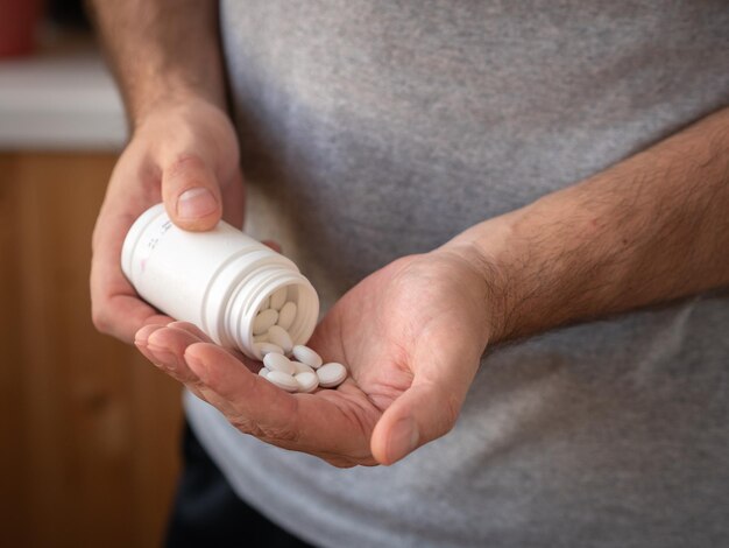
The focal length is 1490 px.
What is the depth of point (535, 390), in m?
0.700
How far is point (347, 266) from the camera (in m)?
0.726
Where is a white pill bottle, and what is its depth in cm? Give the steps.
Pixel: (214, 279)
Opposite edges: (124, 244), (315, 318)
Size in the image = √((315 - 124)² + (318 - 244)²) = 205 px
Actual size ≈ 8.8 cm
Distance from the camera = focal length · actual size / size in the image = 1490 · 8.8 / 205 = 64.0 cm
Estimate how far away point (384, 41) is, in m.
0.682
